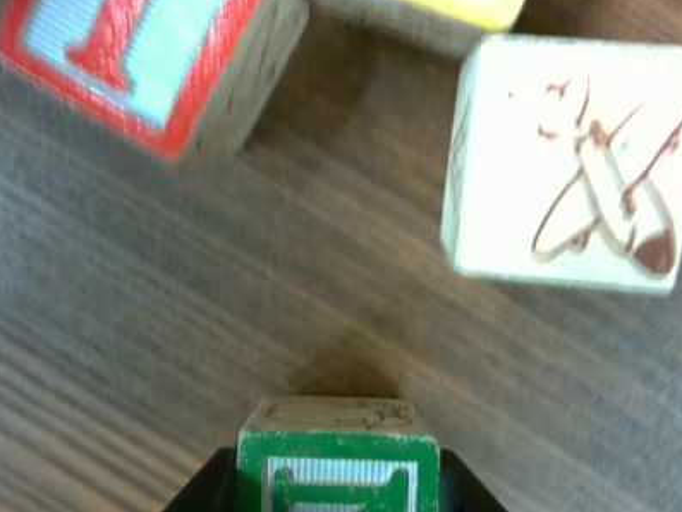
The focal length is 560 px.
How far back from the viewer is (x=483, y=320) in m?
0.109

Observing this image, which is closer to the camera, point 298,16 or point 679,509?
point 298,16

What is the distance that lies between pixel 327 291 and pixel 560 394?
51 millimetres

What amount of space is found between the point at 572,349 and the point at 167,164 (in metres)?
0.087

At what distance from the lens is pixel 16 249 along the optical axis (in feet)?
0.379

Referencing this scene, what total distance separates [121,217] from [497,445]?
90mm

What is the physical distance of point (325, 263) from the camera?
0.109m

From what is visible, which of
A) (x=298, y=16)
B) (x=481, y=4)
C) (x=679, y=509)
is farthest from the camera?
(x=679, y=509)

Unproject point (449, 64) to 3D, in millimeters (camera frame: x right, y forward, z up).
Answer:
(19, 99, 34)

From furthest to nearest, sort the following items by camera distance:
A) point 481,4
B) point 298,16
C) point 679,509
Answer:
point 679,509, point 298,16, point 481,4

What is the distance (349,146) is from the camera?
0.104 m

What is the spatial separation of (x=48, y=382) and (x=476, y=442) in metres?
0.094

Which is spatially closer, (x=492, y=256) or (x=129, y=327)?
(x=492, y=256)

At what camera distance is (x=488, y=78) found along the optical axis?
0.070 m

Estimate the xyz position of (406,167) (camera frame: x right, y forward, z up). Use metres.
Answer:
(0.012, 0.104, 0.016)

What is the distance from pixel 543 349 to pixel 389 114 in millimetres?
54

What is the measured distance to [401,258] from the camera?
108 millimetres

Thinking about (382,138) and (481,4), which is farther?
(382,138)

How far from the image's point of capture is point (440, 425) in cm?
11.5

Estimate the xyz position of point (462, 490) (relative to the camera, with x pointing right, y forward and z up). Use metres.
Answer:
(0.017, 0.075, -0.032)

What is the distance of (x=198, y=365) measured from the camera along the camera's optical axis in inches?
4.61

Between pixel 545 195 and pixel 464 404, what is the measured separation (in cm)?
5.6

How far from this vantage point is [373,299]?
4.33 inches
